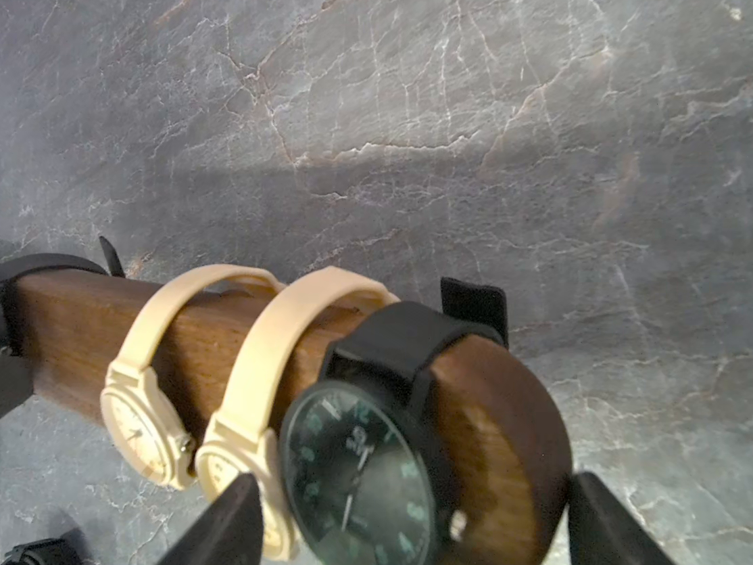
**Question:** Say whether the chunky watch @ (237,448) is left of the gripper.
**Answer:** Yep.

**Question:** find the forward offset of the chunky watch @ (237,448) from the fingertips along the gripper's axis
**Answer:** 1 centimeter ahead.

